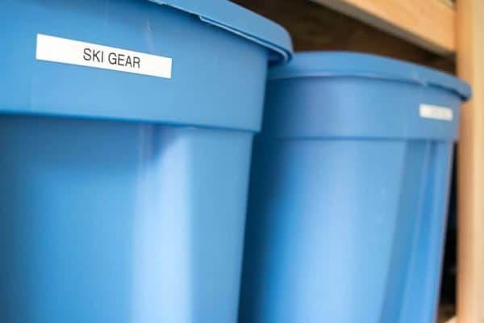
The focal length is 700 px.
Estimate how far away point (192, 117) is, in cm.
108.5
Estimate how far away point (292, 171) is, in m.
1.41
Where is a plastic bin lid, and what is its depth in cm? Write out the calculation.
Position in the image: (367, 69)
Endpoints: (273, 68), (469, 85)
Size in pixels = √((469 - 273)² + (85 - 68)²) = 197 px
True size ≈ 38.0 cm
Distance = focal length × true size / size in pixels = 700 × 38.0 / 197 = 135.0 cm
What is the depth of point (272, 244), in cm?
146.3
